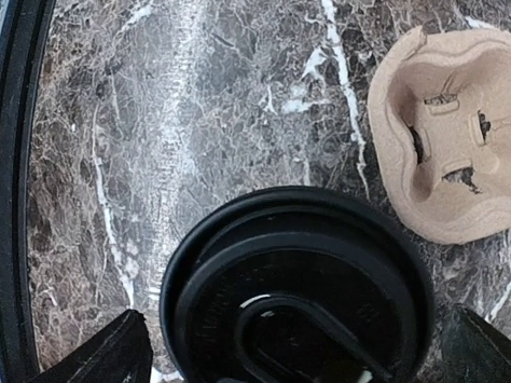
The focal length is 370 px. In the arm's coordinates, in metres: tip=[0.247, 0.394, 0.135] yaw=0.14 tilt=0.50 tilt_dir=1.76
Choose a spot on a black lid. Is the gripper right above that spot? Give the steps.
Black lid: at (297, 302)
Where the gripper would land: (297, 334)
Gap right in the picture: about 0.000 m
Gap up in the picture: about 0.011 m
Picture right, in the arm's axes = (cos(yaw), sin(yaw)) = (cos(0.14), sin(0.14)) = (0.990, 0.140)
Picture up, in the arm's axes = (-sin(yaw), cos(yaw)) = (-0.140, 0.990)
Move = gap right * picture right + gap up * picture up = 0.000 * (0.990, 0.140) + 0.011 * (-0.140, 0.990) = (-0.002, 0.011) m
New position = tip + move = (0.247, 0.394) + (-0.002, 0.011) = (0.245, 0.405) m
Length of the move = sqrt((-0.002)^2 + 0.011^2) = 0.011 m
Lined up (within 0.02 m)? 0.011 < 0.02, so yes
